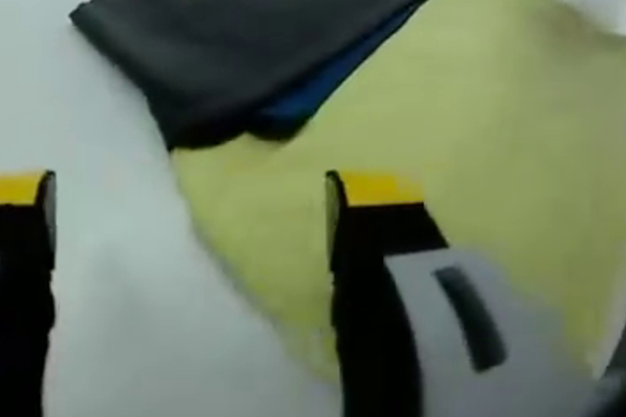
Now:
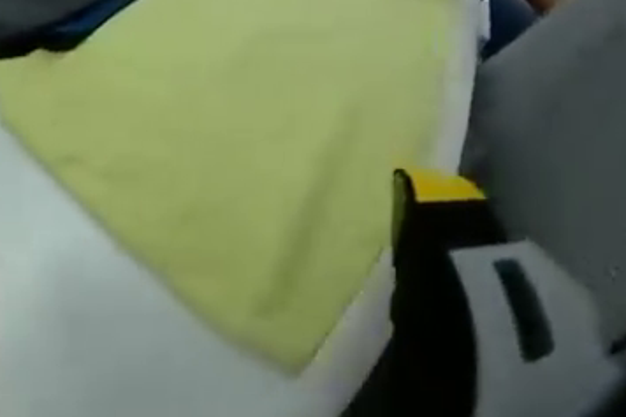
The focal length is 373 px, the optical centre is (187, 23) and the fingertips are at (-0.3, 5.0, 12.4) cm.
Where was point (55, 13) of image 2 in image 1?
[262, 83]
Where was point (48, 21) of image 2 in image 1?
[255, 96]
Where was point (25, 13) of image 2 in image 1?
[221, 78]
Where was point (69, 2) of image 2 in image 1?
[277, 68]
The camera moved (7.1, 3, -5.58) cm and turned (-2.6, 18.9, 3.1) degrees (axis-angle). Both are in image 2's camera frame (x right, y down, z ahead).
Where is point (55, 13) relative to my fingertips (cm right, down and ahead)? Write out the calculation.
Match in image 1: (262, 83)
Lens distortion: too large to triangulate
Depth by eye: about 25.5 cm
Right of the camera: about -9.5 cm
Down from the camera: about -0.7 cm
From the fingertips = (right, down, depth) - fingertips = (-9.5, -0.7, 25.5) - (-0.3, 5.0, 12.4) = (-9.2, -5.7, 13.1) cm
Between the fingers? no
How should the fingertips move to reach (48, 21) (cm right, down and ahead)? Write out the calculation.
Match in image 1: (255, 96)
Lens distortion: too large to triangulate
Depth by eye: about 24.6 cm
Right of the camera: about -9.7 cm
Down from the camera: about -0.1 cm
From the fingertips = (right, down, depth) - fingertips = (-9.7, -0.1, 24.6) - (-0.3, 5.0, 12.4) = (-9.4, -5.1, 12.2) cm
Between the fingers? no
